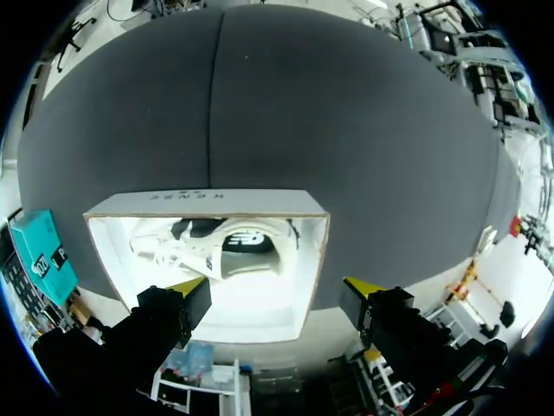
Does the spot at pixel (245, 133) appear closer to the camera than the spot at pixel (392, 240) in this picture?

yes

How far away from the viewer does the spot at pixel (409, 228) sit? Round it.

37 centimeters

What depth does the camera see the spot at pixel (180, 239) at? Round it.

22 centimeters

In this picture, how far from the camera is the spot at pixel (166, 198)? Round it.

23 centimeters

